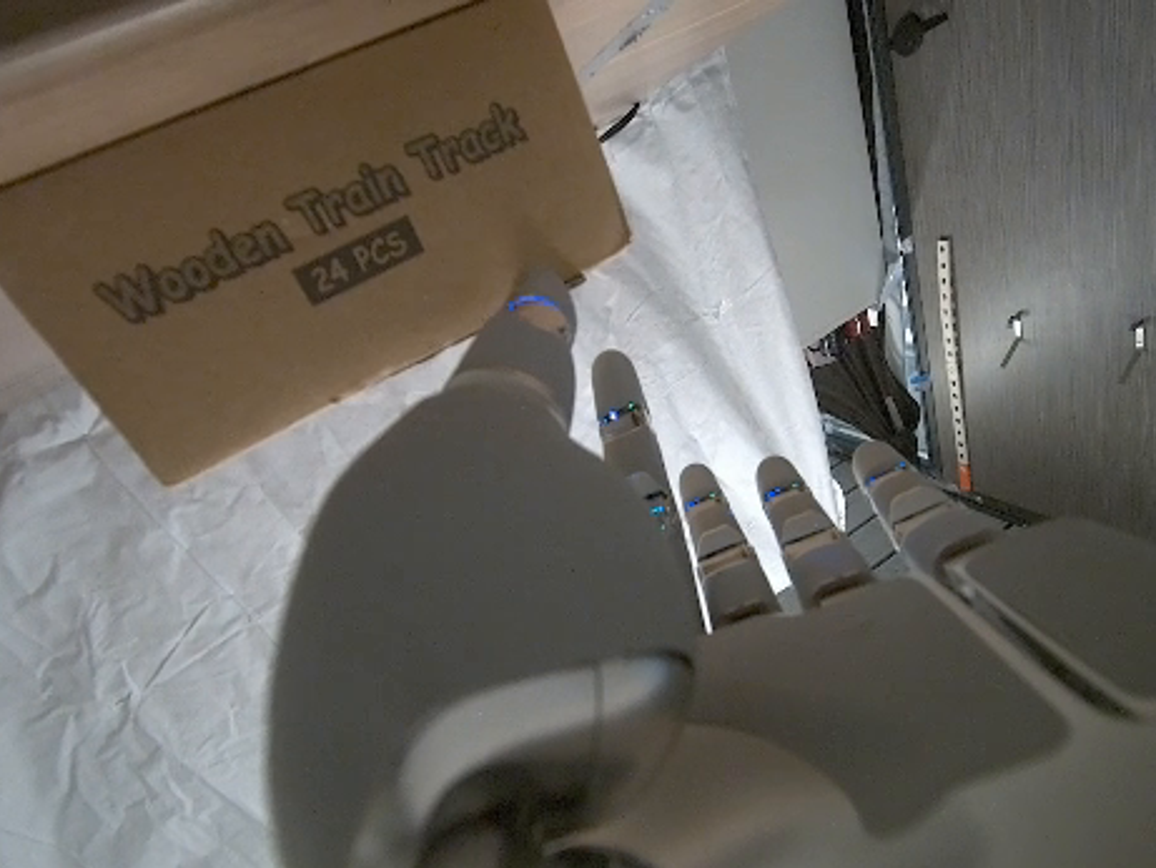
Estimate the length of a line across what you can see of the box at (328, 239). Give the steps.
Real size ≈ 14.0 cm
Edge pixels: (55, 348), (594, 135)
Size in the image = sqrt((594 - 55)^2 + (348 - 135)^2) = 580 px
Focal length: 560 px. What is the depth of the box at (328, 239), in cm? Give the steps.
Depth = focal length * real size / size in the image = 560 * 14.0 / 580 = 13.5 cm
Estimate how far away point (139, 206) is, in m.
0.124
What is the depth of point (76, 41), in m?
0.085
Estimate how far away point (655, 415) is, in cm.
90.4
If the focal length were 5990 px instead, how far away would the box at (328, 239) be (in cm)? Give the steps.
Depth = focal length * real size / size in the image = 5990 * 14.0 / 580 = 144.6 cm
